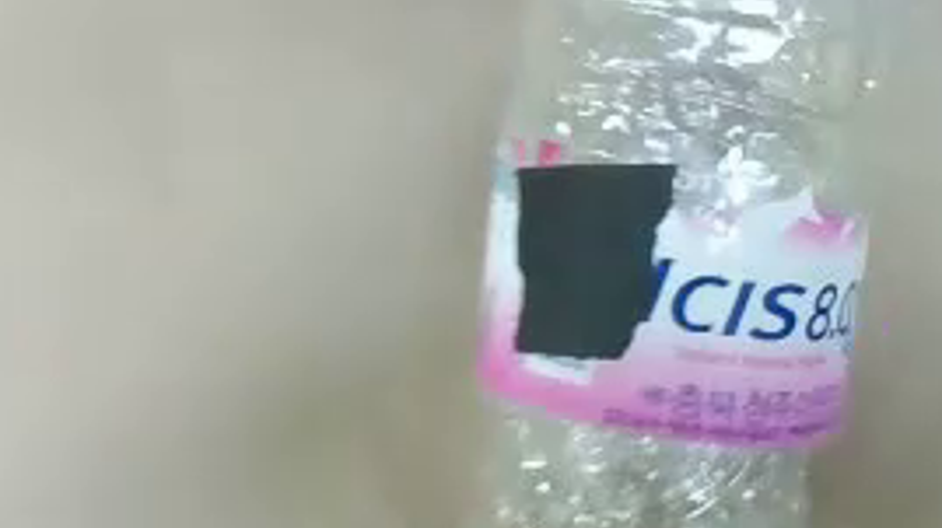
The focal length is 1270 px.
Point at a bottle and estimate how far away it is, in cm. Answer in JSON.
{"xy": [674, 267], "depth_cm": 15.4}
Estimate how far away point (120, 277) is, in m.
0.210
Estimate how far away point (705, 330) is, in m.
0.155
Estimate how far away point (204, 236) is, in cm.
20.9
